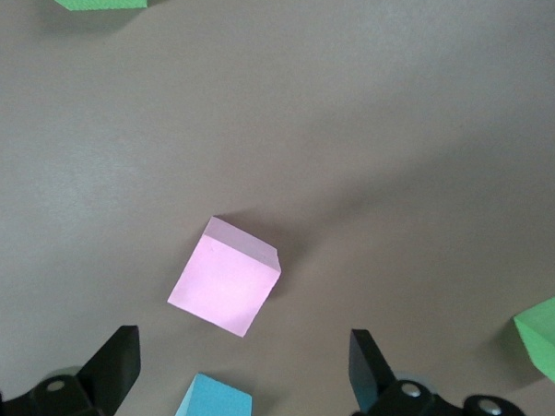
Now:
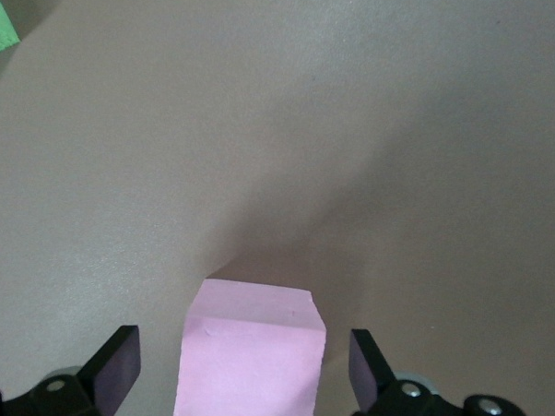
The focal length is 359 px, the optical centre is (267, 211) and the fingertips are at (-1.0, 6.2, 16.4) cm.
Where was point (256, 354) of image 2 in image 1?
[236, 271]
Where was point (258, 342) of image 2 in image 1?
[239, 265]
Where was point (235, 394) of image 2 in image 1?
[214, 290]
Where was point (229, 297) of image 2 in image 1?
[227, 233]
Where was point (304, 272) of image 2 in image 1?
[277, 236]
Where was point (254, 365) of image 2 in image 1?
[232, 277]
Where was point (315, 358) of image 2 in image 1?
[268, 285]
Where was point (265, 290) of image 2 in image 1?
[250, 238]
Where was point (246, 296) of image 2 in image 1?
[238, 237]
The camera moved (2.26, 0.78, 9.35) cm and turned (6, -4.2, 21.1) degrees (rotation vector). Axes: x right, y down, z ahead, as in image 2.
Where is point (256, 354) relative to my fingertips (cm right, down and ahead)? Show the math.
Same point in image 1: (236, 271)
Lens distortion: small
With the camera's turn undone = (236, 271) rotated by (-6, 4.2, -21.1) degrees = (293, 312)
Shift in y = 312 - 354 = -42 px
Pixels from centre = 312 - 211 = 101 px
Depth = (focal length * move down - pixels from centre * move ahead) / shift = (359 * 0.78 - 101 * 9.35) / (-42) = (280.02 - 944.35) / (-42) = -664.33 / (-42) = 15.8 cm
Right of the camera = (x - centre x) * depth / focal length = (256 - 267) * 15.8 / 359 = -0.5 cm
Down from the camera = (y - centre y) * depth / focal length = (354 - 211) * 15.8 / 359 = 6.3 cm
From the fingertips = (right, down, depth) - fingertips = (-0.5, 6.3, 15.8) - (-1.0, 6.2, 16.4) = (0.5, 0.1, -0.6) cm
Between the fingers? yes
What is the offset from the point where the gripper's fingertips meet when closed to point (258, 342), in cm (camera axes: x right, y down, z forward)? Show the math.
Same point in image 1: (239, 265)
Lens distortion: small
With the camera's turn undone = (239, 265) rotated by (-6, 4.2, -21.1) degrees = (293, 305)
Shift in y = 305 - 342 = -37 px
Pixels from centre = 305 - 211 = 94 px
Depth = (focal length * move down - pixels from centre * move ahead) / shift = (359 * 0.78 - 94 * 9.35) / (-37) = (280.02 - 878.9) / (-37) = -598.88 / (-37) = 16.2 cm
Right of the camera = (x - centre x) * depth / focal length = (258 - 267) * 16.2 / 359 = -0.4 cm
Down from the camera = (y - centre y) * depth / focal length = (342 - 211) * 16.2 / 359 = 5.9 cm
From the fingertips = (right, down, depth) - fingertips = (-0.4, 5.9, 16.2) - (-1.0, 6.2, 16.4) = (0.6, -0.3, -0.2) cm
Between the fingers? yes
